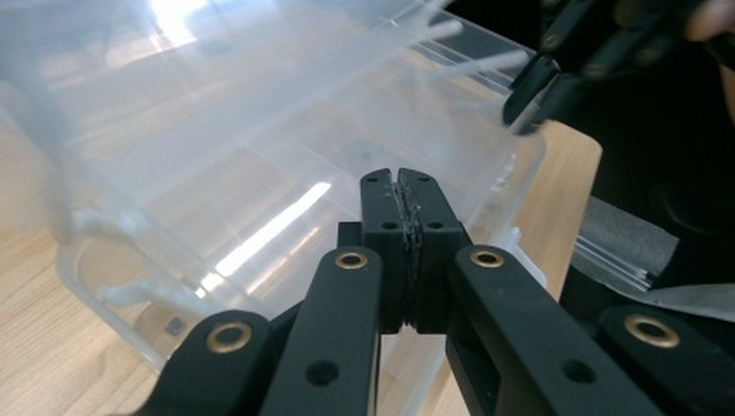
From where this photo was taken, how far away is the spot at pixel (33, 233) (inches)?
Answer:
11.2 in
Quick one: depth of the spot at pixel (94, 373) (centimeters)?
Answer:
23.6 cm
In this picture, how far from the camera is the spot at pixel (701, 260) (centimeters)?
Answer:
41.2 cm
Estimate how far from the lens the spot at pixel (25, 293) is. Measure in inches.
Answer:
10.2 in
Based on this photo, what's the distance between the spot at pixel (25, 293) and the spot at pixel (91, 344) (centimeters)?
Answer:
6.4 cm
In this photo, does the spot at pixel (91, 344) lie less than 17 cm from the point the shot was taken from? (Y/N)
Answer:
N
